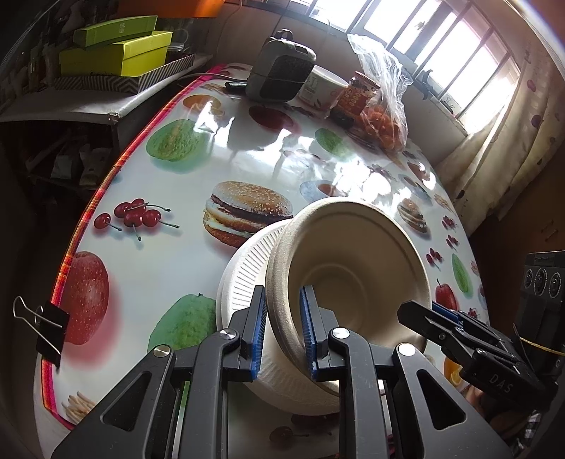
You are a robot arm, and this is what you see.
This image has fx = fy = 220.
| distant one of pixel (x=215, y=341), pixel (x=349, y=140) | pixel (x=349, y=140) |
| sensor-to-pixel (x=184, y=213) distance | 19.0 cm |
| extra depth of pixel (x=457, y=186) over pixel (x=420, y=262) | 50.4 cm |
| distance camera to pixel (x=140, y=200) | 17.7 cm |
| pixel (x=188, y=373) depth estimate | 6.4 cm |
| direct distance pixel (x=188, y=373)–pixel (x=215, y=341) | 1.7 cm |
